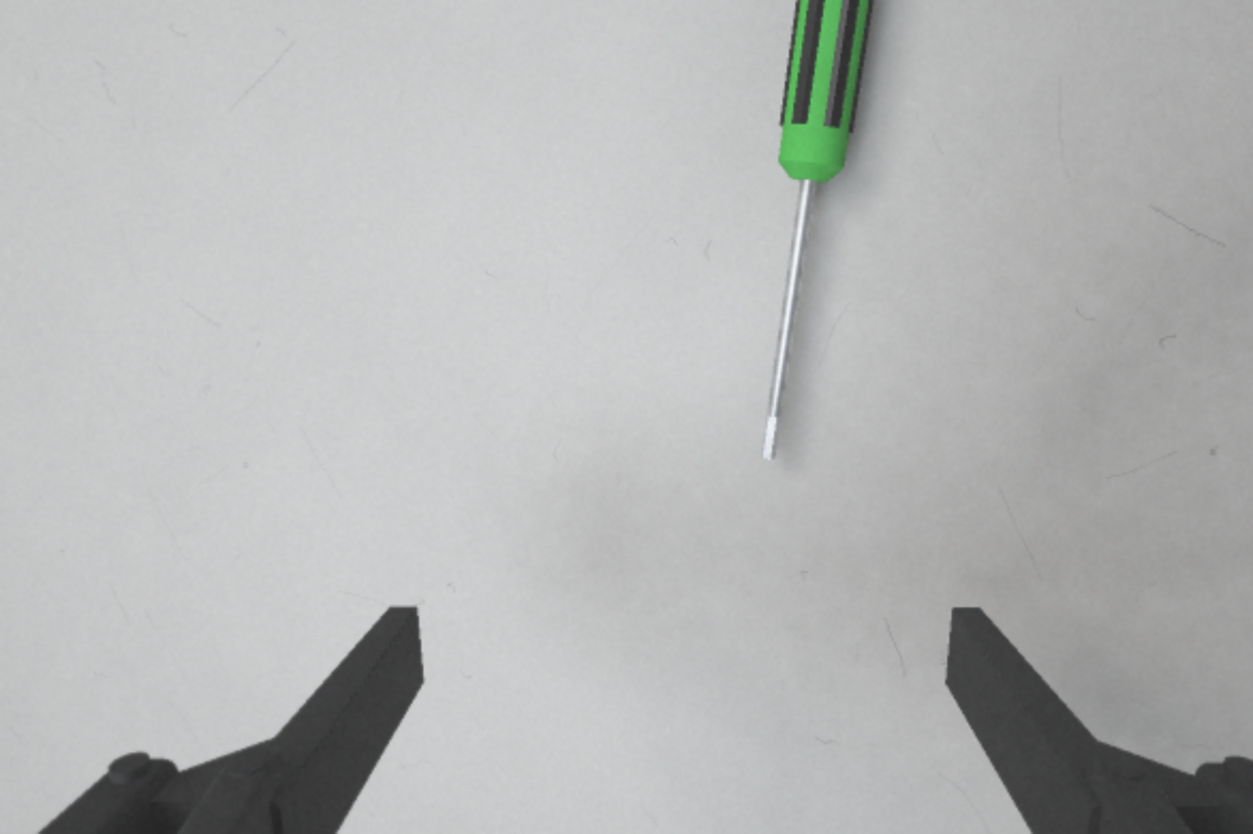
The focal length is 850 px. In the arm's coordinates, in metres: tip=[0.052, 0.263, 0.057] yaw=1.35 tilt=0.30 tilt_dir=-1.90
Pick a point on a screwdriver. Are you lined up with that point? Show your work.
Screwdriver: pixel (820, 110)
Spot straight below the gripper: (745, 558)
Offset right in the picture ≈ 0.017 m
Offset up in the picture ≈ 0.100 m
Picture right, in the arm's axes = (cos(yaw), sin(yaw)) = (cos(1.35), sin(1.35)) = (0.219, 0.976)
Picture up, in the arm's axes = (-sin(yaw), cos(yaw)) = (-0.976, 0.219)
Move = offset right × picture right + offset up × picture up = 0.017 × (0.219, 0.976) + 0.100 × (-0.976, 0.219) = (-0.094, 0.038) m
Target = tip + move = (0.052, 0.263) + (-0.094, 0.038) = (-0.042, 0.301) m
Length of the move = √((-0.094)² + 0.038²) = 0.101 m
Lined up (within 0.02 m)? 0.101 ≥ 0.02, so no
